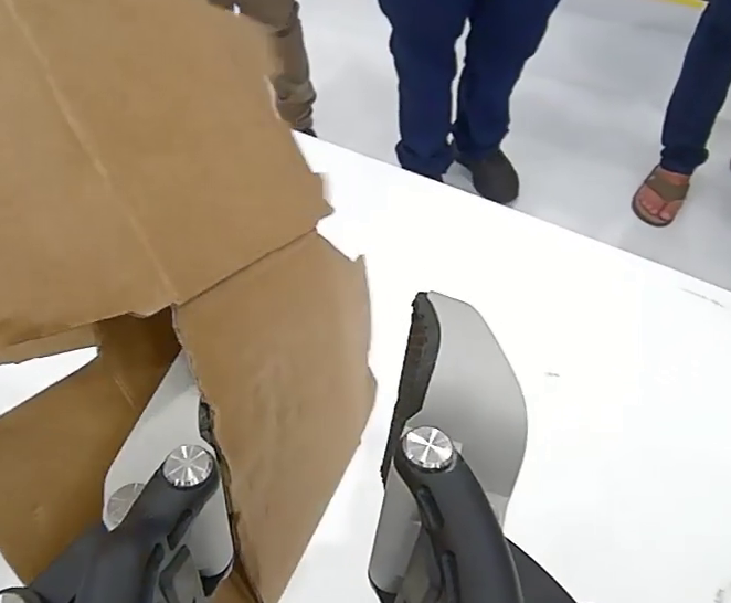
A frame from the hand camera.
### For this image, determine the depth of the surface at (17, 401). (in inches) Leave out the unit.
14.7

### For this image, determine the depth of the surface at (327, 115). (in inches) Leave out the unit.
73.1

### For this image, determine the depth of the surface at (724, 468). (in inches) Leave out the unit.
13.4

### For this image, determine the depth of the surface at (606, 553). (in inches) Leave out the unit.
12.1

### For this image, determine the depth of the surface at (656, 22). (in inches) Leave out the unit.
87.9

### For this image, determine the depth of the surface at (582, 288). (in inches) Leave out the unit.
17.2

